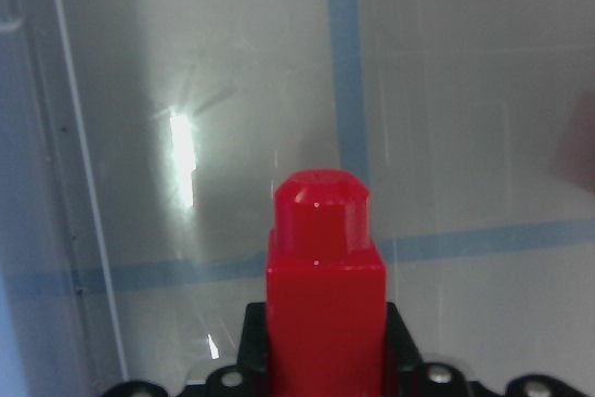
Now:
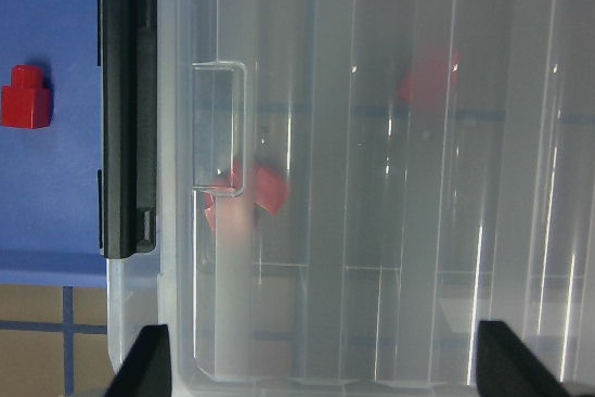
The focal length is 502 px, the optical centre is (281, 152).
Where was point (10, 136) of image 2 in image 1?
out of view
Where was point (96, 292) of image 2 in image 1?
out of view
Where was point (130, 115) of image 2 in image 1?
out of view
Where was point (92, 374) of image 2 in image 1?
out of view
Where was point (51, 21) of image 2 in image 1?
out of view
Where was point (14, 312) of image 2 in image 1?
out of view
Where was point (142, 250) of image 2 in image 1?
out of view
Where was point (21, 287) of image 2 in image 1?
out of view
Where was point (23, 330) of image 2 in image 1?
out of view
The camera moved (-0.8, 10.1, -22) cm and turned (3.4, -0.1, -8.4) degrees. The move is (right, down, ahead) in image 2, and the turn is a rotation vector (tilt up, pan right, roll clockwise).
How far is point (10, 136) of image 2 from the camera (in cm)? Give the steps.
In image 1: out of view, so can't triangulate
Estimated depth ≈ 48.8 cm
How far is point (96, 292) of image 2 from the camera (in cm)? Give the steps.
In image 1: out of view, so can't triangulate
Estimated depth ≈ 50.9 cm
